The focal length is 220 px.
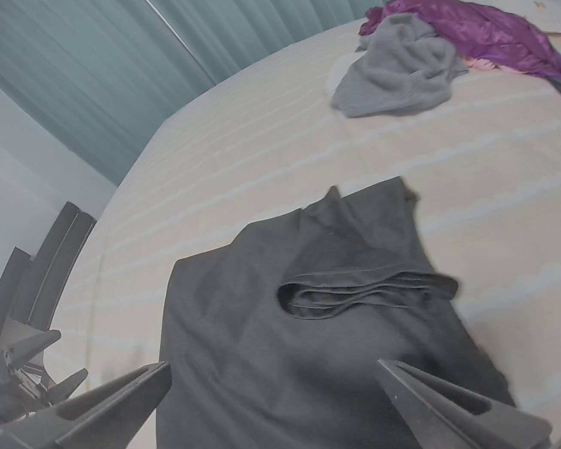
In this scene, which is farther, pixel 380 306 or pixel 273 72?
pixel 273 72

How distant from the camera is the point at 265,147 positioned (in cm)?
38.5

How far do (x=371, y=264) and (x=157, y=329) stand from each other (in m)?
0.276

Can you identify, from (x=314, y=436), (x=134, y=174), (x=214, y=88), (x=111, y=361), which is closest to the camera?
(x=314, y=436)

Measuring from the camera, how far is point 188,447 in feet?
0.434

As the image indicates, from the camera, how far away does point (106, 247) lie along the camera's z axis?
0.526 m

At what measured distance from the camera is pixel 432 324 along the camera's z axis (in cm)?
12.4

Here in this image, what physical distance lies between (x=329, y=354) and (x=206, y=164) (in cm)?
44.6

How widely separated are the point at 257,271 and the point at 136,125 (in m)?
2.058

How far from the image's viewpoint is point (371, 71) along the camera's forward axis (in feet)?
0.914

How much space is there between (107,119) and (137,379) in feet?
7.513

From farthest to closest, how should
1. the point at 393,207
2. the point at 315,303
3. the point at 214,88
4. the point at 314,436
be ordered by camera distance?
the point at 214,88
the point at 393,207
the point at 315,303
the point at 314,436

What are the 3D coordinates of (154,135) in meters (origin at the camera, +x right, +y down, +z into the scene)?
(-0.749, -0.560, 1.202)

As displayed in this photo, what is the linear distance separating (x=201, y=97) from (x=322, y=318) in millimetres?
1324

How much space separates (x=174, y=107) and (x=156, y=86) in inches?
8.40

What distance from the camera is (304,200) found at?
0.266 m

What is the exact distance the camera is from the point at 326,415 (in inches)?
4.44

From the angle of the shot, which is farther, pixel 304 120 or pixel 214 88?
pixel 214 88

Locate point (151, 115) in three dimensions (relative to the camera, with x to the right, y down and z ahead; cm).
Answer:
(-102.0, -91.5, 156.7)

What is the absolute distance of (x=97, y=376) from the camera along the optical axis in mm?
251

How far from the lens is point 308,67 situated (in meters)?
0.576

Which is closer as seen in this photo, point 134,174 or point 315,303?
point 315,303

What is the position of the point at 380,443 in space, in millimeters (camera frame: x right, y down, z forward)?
(64, 129, 90)
